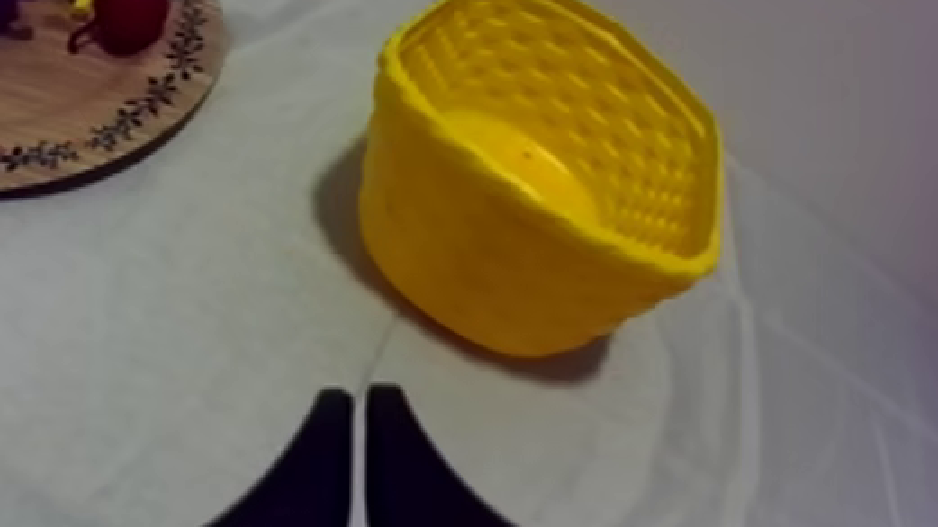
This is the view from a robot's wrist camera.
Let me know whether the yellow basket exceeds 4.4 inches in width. yes
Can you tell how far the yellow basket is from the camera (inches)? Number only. 11.1
